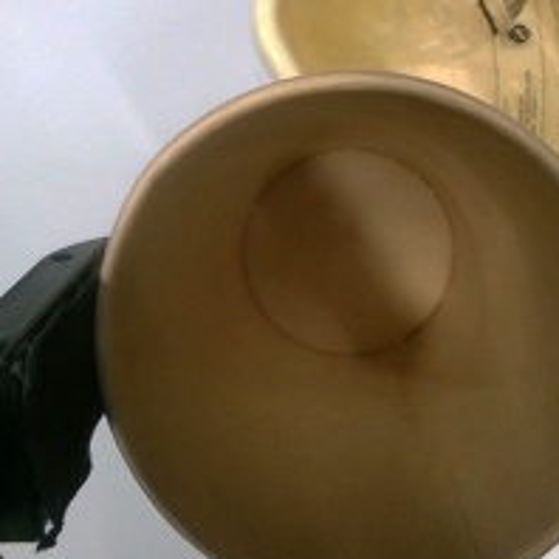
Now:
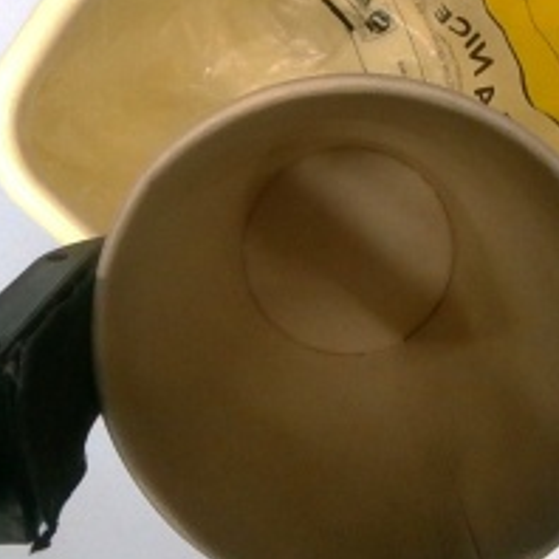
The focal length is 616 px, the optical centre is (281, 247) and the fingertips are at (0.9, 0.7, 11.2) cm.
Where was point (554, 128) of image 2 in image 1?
out of view
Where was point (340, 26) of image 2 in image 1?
[486, 28]
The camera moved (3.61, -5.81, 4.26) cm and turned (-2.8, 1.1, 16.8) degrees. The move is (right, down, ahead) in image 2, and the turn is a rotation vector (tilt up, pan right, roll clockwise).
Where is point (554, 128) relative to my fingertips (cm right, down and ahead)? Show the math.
In image 1: out of view, so can't triangulate
Estimated depth ≈ 23.7 cm
Right of the camera = (x - centre x) · depth / focal length = (554 - 281) · 23.7 / 616 = 10.5 cm
Down from the camera = (y - centre y) · depth / focal length = (128 - 247) · 23.7 / 616 = -4.6 cm
Offset = (right, down, depth) - fingertips = (10.5, -4.6, 23.7) - (0.9, 0.7, 11.2) = (9.6, -5.3, 12.5) cm
Between the fingers? no
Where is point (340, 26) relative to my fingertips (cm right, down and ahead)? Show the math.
In image 1: (486, 28)
Lens distortion: small
Without the rotation = (486, 28) rotated by (2.8, -1.1, -16.8) degrees = (400, -54)
Parallax in y = -54 - 26 = -80 px
Pixels from centre = -54 - 247 = -301 px
Depth = (focal length · move down - pixels from centre · move ahead) / parallax = (616 · (-5.81) - (-301) · 4.26) / (-80) = (-3578.96 - (-1282.26)) / (-80) = -2296.7 / (-80) = 28.7 cm
Right of the camera = (x - centre x) · depth / focal length = (340 - 281) · 28.7 / 616 = 2.7 cm
Down from the camera = (y - centre y) · depth / focal length = (26 - 247) · 28.7 / 616 = -10.3 cm
Offset = (right, down, depth) - fingertips = (2.7, -10.3, 28.7) - (0.9, 0.7, 11.2) = (1.8, -11.0, 17.5) cm
Between the fingers? no
